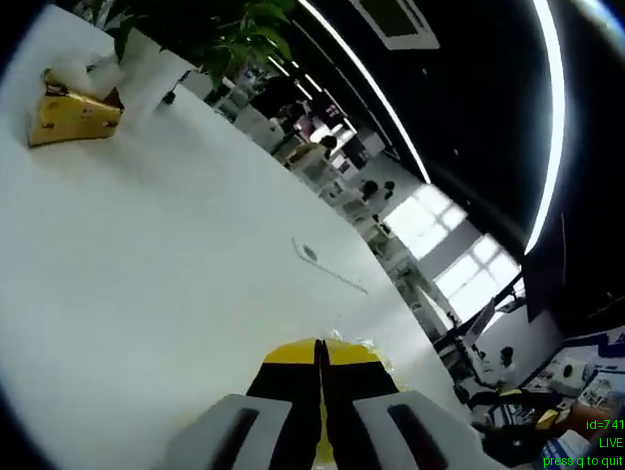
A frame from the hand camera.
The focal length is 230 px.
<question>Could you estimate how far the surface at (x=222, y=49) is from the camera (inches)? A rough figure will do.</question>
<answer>9 in</answer>
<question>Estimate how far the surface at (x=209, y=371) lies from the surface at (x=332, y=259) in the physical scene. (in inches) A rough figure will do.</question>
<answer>18 in</answer>
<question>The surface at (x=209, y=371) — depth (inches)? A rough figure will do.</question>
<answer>5 in</answer>
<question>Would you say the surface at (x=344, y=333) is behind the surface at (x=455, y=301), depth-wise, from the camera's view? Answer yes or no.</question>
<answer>no</answer>
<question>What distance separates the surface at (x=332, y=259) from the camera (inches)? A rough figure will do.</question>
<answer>22 in</answer>
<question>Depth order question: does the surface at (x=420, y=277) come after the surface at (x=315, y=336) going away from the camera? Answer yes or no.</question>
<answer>yes</answer>
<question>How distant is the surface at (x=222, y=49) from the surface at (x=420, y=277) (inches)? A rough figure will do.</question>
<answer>209 in</answer>
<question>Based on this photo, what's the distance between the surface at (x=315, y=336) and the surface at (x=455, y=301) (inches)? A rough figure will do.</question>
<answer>202 in</answer>
